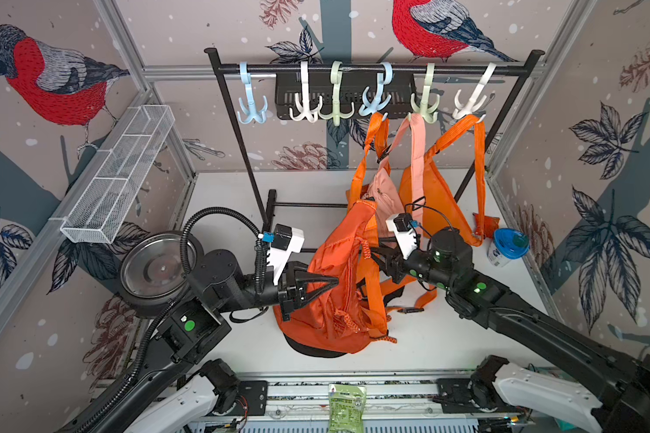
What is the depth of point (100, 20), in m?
0.81
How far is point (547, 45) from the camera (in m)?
0.91
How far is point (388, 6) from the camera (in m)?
0.85
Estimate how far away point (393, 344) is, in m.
0.82
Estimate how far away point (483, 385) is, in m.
0.66
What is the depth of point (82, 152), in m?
0.75
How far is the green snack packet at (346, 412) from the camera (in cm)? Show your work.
Opposite edges: (329, 411), (364, 413)
Real span: about 8.0 cm
Span in the image = sqrt((364 - 329)^2 + (413 - 411)^2) = 35 px
Focal length: about 320 px
Depth = focal length * real span / span in the image = 320 * 8.0 / 35 = 73.1 cm
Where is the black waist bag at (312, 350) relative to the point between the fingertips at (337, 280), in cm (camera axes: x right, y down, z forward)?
-5.3, 24.3, 24.8
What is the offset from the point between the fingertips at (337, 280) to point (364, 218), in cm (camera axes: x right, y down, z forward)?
4.6, -10.8, -1.1
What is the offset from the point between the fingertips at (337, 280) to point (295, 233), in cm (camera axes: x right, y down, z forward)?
-6.8, -8.7, -5.0
